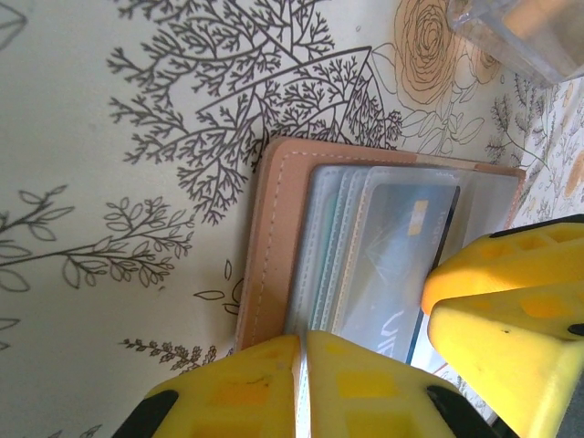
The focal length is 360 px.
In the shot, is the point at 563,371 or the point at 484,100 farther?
the point at 484,100

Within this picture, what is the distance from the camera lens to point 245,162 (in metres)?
0.075

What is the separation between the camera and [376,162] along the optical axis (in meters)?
0.099

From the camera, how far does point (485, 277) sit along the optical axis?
0.121 m

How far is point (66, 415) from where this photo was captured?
66 mm

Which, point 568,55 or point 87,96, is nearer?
point 87,96

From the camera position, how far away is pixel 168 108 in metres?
0.061

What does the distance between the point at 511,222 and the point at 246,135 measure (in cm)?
19.0

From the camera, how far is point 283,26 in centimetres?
7.1

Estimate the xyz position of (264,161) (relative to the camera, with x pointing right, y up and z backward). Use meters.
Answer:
(-0.007, 0.012, -0.076)

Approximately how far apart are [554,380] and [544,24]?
4.52 inches

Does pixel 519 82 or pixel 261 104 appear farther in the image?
pixel 519 82

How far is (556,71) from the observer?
6.13 inches

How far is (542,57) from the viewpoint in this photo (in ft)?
0.462

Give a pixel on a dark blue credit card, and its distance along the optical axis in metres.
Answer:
(402, 260), 0.117 metres

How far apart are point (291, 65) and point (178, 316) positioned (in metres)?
0.059

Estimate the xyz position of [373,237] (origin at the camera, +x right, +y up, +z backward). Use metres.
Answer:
(0.022, -0.005, -0.101)

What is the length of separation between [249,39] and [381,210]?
0.184ft
